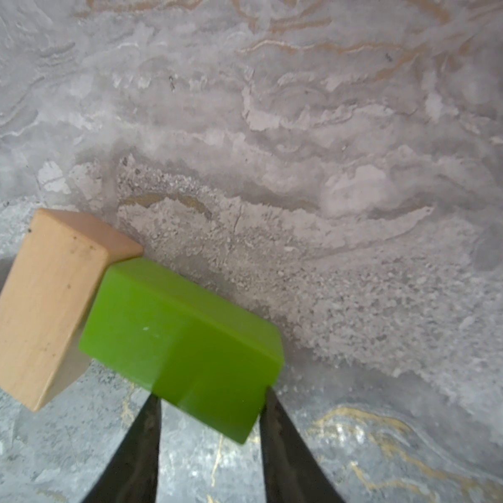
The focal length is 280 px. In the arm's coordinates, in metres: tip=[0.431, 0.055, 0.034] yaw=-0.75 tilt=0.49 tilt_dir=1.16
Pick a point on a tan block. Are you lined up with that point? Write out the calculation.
Tan block: pixel (45, 305)
Going straight down, the gripper lands at: (215, 408)
Offset right in the image ≈ -0.056 m
Offset up in the image ≈ 0.032 m
Image right, in the arm's axes = (cos(yaw), sin(yaw)) = (cos(-0.75), sin(-0.75)) = (0.732, -0.682)
Image up, in the arm's axes = (-sin(yaw), cos(yaw)) = (0.682, 0.732)
Move = offset right × image right + offset up × image up = -0.056 × (0.732, -0.682) + 0.032 × (0.682, 0.732) = (-0.019, 0.062) m
Target = tip + move = (0.431, 0.055) + (-0.019, 0.062) = (0.412, 0.117) m
Length of the move = √((-0.019)² + 0.062²) = 0.065 m
Lined up (within 0.02 m)? 0.065 ≥ 0.02, so no
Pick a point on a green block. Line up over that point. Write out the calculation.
Green block: pixel (175, 331)
Going straight down, the gripper lands at: (215, 408)
Offset right in the image ≈ -0.010 m
Offset up in the image ≈ 0.027 m
Image right, in the arm's axes = (cos(yaw), sin(yaw)) = (cos(-0.75), sin(-0.75)) = (0.732, -0.682)
Image up, in the arm's axes = (-sin(yaw), cos(yaw)) = (0.682, 0.732)
Move = offset right × image right + offset up × image up = -0.010 × (0.732, -0.682) + 0.027 × (0.682, 0.732) = (0.011, 0.027) m
Target = tip + move = (0.431, 0.055) + (0.011, 0.027) = (0.442, 0.082) m
Length of the move = √(0.011² + 0.027²) = 0.029 m
Already lined up (within 0.02 m)? 0.029 ≥ 0.02, so no
